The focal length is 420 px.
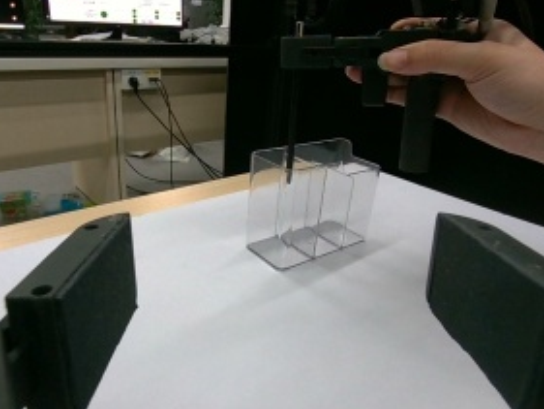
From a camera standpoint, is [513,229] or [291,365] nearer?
[291,365]

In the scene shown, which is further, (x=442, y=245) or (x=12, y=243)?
(x=12, y=243)

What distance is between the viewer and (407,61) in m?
0.288

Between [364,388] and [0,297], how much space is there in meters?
0.288

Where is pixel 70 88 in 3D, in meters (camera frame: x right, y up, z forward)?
(-0.727, 0.419, 1.477)

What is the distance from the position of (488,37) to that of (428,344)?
0.227 metres

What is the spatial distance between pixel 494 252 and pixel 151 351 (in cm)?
25.8

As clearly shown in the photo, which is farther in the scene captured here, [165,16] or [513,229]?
[165,16]

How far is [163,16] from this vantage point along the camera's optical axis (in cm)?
185.6

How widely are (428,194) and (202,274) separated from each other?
1.274 ft

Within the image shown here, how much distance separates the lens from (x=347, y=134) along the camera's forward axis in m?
1.361

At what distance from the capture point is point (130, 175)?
2.169 metres

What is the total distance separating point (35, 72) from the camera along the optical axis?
138.7cm

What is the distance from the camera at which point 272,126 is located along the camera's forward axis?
1503 mm

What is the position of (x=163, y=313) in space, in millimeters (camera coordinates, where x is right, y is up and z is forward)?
(-86, -86, 328)

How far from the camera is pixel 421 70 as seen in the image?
29.0cm

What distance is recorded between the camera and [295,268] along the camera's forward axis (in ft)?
1.337
